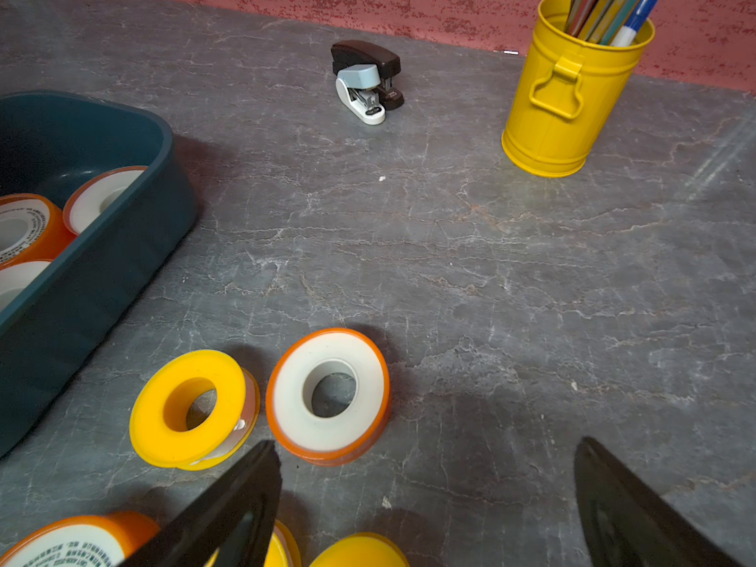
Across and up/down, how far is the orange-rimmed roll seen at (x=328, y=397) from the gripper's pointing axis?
0.062 m to the left; 0.069 m down
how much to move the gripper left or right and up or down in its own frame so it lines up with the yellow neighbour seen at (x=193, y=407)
0.143 m to the left; 0.067 m down
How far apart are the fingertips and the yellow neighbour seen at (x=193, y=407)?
approximately 0.176 m
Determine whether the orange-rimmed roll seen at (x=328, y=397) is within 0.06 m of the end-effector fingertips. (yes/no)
no
